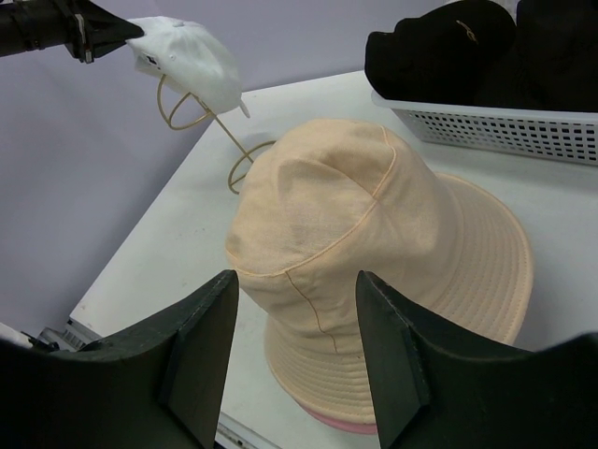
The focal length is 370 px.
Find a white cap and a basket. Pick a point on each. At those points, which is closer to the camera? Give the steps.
White cap: at (177, 49), depth ~ 54.7 cm
Basket: at (557, 136), depth ~ 39.1 cm
Depths: 39.1 < 54.7
Closer: basket
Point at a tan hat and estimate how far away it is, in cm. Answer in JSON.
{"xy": [341, 200], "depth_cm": 24.1}
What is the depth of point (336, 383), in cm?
28.2
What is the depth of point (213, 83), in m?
0.567
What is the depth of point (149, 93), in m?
0.914
